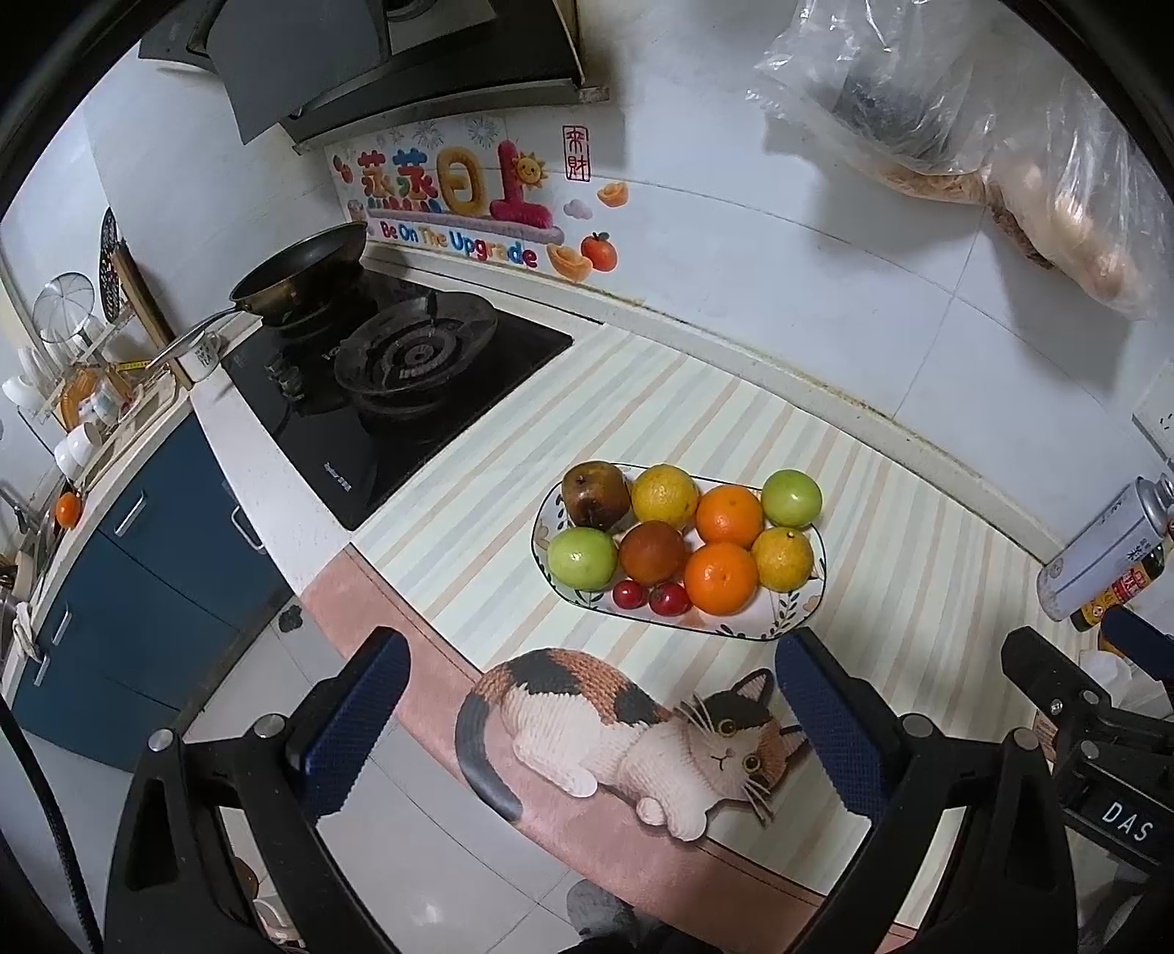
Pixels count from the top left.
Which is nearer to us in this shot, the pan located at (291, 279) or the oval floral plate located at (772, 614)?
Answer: The nearer one is the oval floral plate.
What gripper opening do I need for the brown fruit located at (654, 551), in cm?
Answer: Around 5.5 centimeters across.
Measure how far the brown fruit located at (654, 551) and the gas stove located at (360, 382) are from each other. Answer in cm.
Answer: roughly 46.6 centimeters
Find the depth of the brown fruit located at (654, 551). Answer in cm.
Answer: Estimated at 35.8 centimeters.
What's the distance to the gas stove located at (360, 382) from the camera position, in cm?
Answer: The gas stove located at (360, 382) sits about 55.2 centimeters away.
